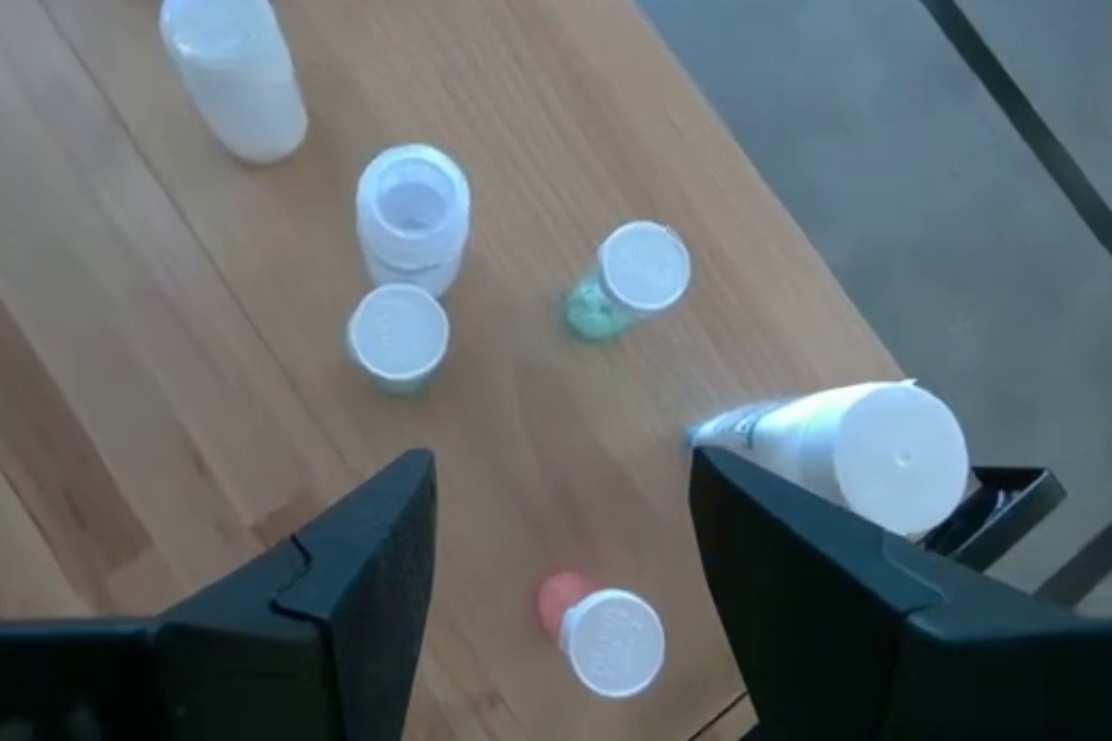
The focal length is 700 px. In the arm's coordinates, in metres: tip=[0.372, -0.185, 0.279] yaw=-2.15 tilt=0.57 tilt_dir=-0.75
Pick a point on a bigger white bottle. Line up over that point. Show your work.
Bigger white bottle: at (221, 31)
Where the gripper would land: (497, 488)
Offset right in the image ~ -0.085 m
Offset up in the image ~ 0.124 m
Image right, in the arm's axes = (cos(yaw), sin(yaw)) = (cos(-2.15), sin(-2.15)) = (-0.547, -0.837)
Image up, in the arm's axes = (-sin(yaw), cos(yaw)) = (0.837, -0.547)
Move = offset right * image right + offset up * image up = -0.085 * (-0.547, -0.837) + 0.124 * (0.837, -0.547) = (0.150, 0.003) m
Goal = tip + move = (0.372, -0.185) + (0.150, 0.003) = (0.522, -0.182) m
Distance to move = sqrt(0.150**2 + 0.003**2) = 0.150 m
Already lined up (within 0.02 m)? 0.150 >= 0.02, so no
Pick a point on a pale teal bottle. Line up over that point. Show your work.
Pale teal bottle: at (626, 292)
Where the gripper would land: (497, 488)
Offset right in the image ~ 0.031 m
Offset up in the image ~ 0.054 m
Image right, in the arm's axes = (cos(yaw), sin(yaw)) = (cos(-2.15), sin(-2.15)) = (-0.547, -0.837)
Image up, in the arm's axes = (-sin(yaw), cos(yaw)) = (0.837, -0.547)
Move = offset right * image right + offset up * image up = 0.031 * (-0.547, -0.837) + 0.054 * (0.837, -0.547) = (0.028, -0.055) m
Goal = tip + move = (0.372, -0.185) + (0.028, -0.055) = (0.400, -0.240) m
Distance to move = sqrt(0.028**2 + (-0.055)**2) = 0.062 m
Already lined up (within 0.02 m)? 0.062 >= 0.02, so no
